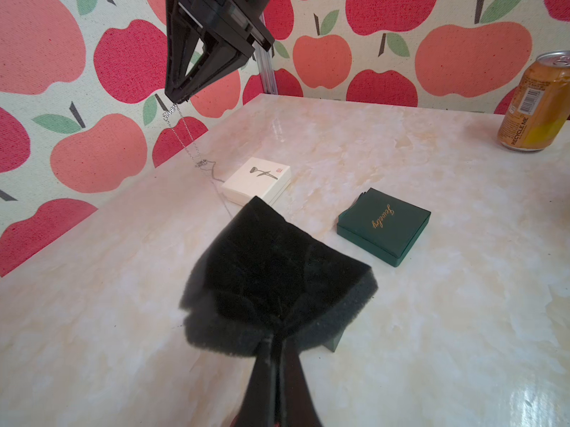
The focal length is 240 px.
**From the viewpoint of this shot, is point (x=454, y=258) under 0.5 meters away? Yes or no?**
yes

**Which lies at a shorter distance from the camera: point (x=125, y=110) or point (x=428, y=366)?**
point (x=428, y=366)

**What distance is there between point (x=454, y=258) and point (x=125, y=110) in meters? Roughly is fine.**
0.65 meters

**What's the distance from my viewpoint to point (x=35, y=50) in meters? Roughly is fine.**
0.39 meters

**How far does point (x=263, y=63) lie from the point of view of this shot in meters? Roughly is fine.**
0.76 meters

